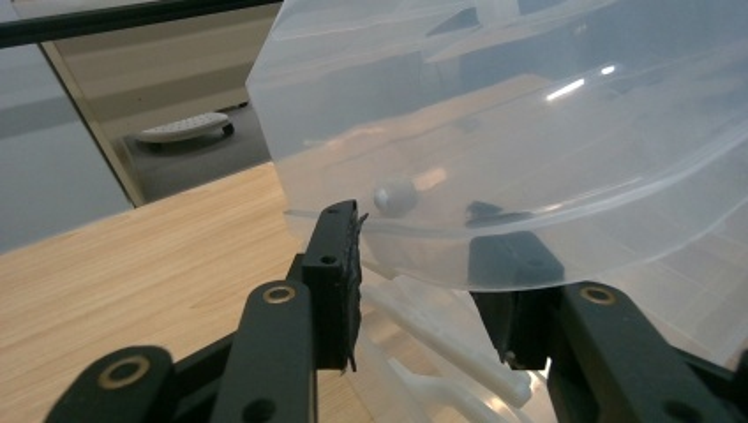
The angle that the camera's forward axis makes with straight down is 52 deg.
